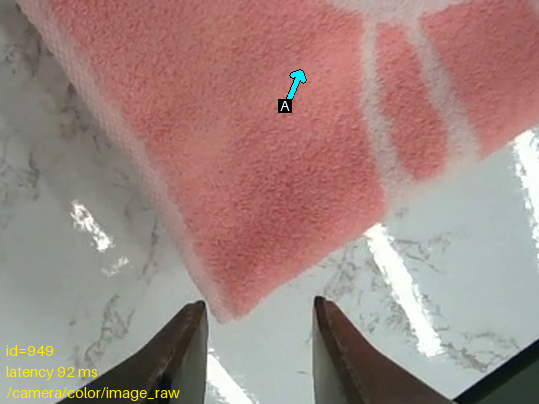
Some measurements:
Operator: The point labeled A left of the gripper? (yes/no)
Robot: no
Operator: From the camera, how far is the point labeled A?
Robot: approximately 6.7 inches
